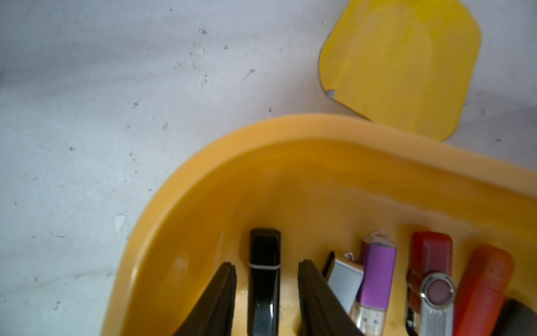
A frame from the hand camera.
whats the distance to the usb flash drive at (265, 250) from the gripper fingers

10 mm

